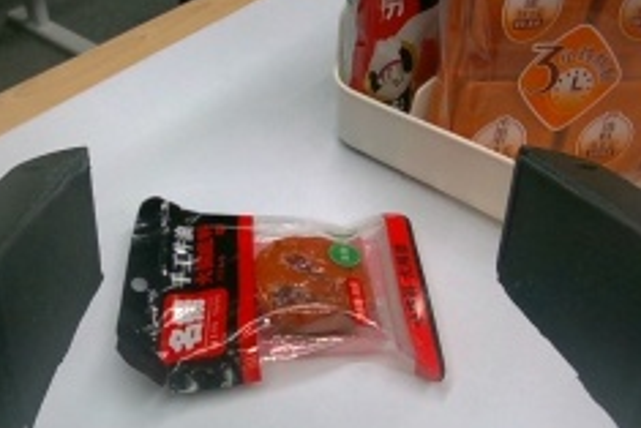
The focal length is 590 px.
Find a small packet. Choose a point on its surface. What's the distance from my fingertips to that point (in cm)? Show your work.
Where the fingertips would meet: pixel (287, 187), depth ≈ 10.8 cm
Small packet: pixel (255, 290), depth ≈ 29.4 cm
Forward = object depth − fingertip depth = 29.4 − 10.8 = 18.6 cm
Right of the fingertips ≈ -0.8 cm
Down from the fingertips ≈ 4.3 cm
Total distance = √(forward² + right² + down²) = √(18.6² + (-0.8)² + 4.3²) = 19.1 cm
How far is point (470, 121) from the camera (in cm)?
34.3
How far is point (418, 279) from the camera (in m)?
0.306
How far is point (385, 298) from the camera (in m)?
0.293
